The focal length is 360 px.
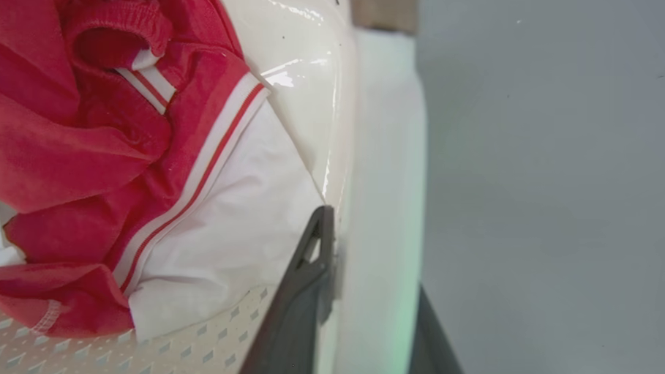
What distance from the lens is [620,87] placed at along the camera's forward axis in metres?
0.17

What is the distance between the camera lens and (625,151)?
0.18m

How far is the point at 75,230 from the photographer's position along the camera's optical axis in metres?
0.20

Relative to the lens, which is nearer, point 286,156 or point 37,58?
point 37,58

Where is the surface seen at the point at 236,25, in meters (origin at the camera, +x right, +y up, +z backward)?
(-0.055, 0.093, -0.211)

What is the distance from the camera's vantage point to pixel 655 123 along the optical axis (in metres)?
0.17

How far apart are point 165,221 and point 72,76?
0.09 m

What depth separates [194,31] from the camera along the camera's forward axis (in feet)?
0.67

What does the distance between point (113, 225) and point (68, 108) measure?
0.224 ft

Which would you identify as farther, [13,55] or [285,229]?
[285,229]

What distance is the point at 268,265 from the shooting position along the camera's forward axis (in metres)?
0.22

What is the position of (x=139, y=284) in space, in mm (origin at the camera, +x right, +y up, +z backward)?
(-112, -57, -210)

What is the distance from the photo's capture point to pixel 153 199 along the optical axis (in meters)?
0.22

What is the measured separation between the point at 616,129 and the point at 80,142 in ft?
0.88

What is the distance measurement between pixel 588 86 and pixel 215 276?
0.23m

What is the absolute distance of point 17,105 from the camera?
0.16 metres

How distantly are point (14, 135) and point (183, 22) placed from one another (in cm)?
10.0

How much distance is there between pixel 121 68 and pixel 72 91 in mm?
31

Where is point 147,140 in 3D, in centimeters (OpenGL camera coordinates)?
(-10.5, 2.7, -20.7)

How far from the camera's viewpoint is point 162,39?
0.20m
